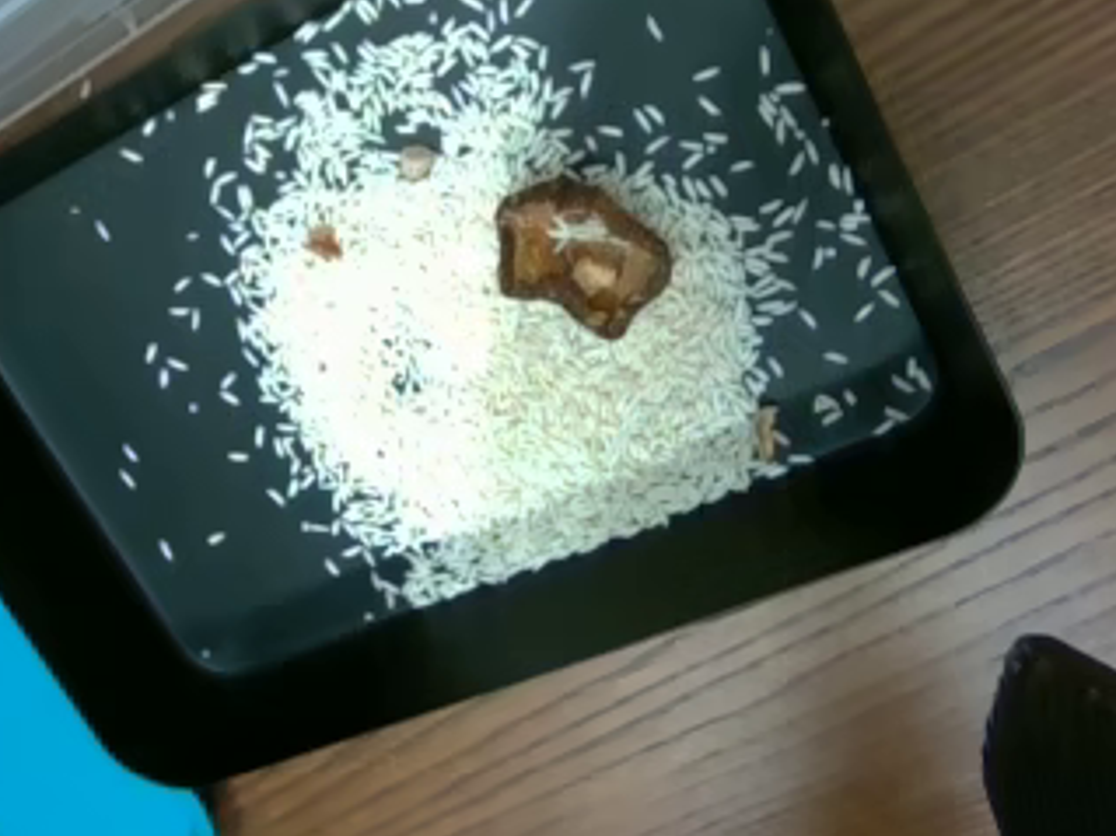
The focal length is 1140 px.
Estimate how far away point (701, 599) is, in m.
0.297
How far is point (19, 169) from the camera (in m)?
0.326
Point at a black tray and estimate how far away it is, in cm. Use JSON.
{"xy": [197, 715], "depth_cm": 36.0}
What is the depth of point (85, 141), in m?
0.319
